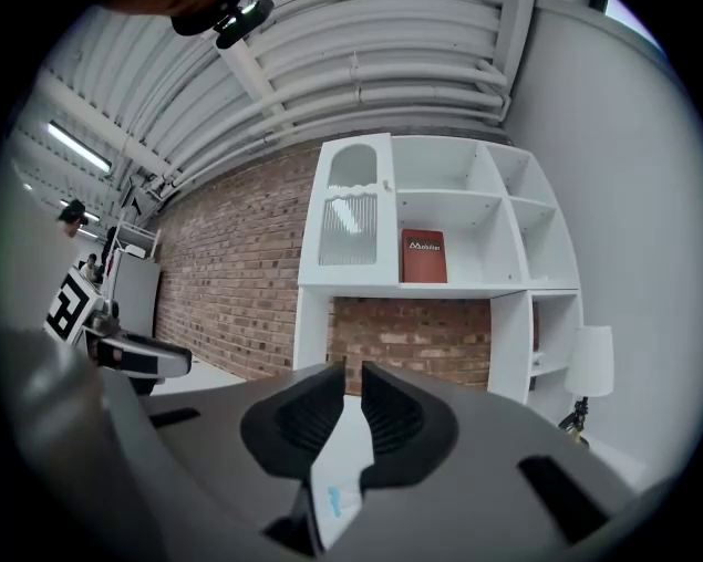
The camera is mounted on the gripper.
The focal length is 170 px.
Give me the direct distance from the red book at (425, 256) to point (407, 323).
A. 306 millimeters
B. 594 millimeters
A
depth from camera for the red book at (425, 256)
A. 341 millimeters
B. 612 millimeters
B
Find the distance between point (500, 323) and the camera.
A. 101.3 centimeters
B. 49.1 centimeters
B
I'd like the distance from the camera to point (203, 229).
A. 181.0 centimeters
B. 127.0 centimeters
B
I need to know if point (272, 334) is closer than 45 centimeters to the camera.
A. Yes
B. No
B
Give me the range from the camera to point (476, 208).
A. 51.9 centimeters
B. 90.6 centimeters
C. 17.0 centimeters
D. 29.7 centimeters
A
